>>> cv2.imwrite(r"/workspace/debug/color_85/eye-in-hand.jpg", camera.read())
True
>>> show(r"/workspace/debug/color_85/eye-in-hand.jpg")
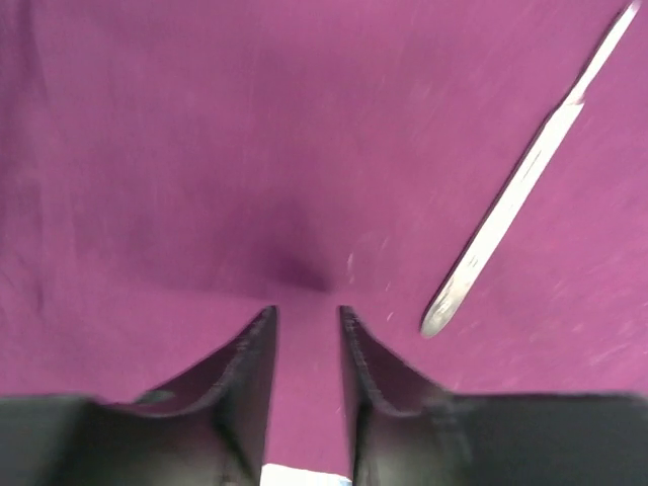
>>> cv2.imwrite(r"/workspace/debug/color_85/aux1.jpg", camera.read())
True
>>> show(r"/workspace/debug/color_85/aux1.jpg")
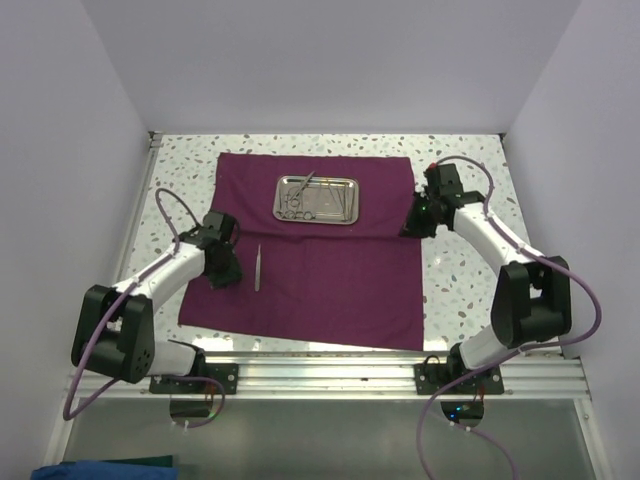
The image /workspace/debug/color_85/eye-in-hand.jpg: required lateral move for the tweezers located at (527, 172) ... right
